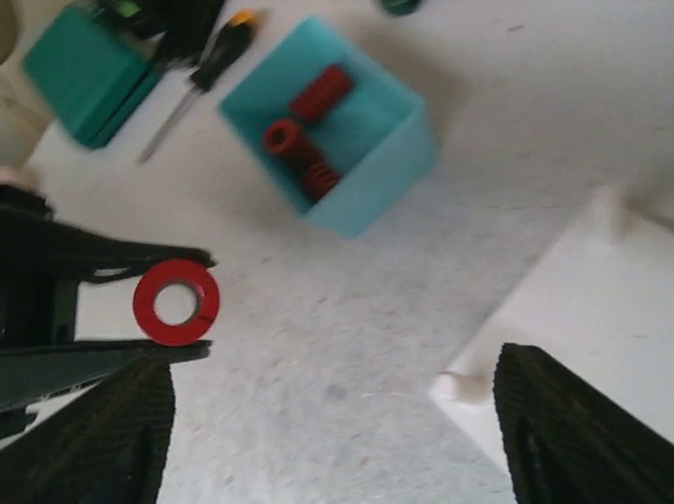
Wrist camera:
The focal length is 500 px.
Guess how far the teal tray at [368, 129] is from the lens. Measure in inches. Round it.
16
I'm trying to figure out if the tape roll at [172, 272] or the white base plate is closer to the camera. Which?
tape roll
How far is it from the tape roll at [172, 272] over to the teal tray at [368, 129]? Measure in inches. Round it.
10
